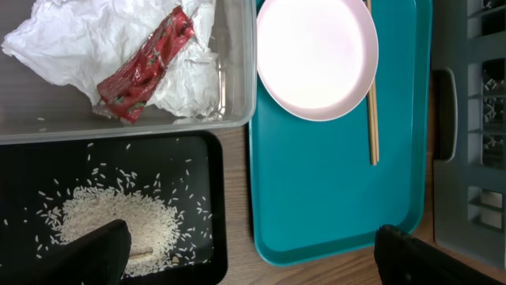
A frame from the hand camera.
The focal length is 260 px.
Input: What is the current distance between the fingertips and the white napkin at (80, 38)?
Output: approx 273 mm
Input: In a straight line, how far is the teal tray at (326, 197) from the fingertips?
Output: It's 315 mm.
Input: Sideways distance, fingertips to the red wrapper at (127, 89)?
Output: Roughly 118 mm to the left.
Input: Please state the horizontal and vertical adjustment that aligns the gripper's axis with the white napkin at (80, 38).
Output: You'd move 174 mm to the left and 55 mm up.
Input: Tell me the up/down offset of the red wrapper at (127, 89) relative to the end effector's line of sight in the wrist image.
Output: 12 mm up relative to the gripper axis.
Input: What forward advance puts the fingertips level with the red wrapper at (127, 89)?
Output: Looks like 165 mm.
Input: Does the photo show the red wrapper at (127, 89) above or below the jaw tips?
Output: In the photo, the red wrapper at (127, 89) is above the jaw tips.
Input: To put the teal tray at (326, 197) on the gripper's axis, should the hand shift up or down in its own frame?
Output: To aim directly at the teal tray at (326, 197), the end effector must shift, in its own frame, down.
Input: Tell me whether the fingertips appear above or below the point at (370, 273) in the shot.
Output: The fingertips appear above the point at (370, 273) in the shot.
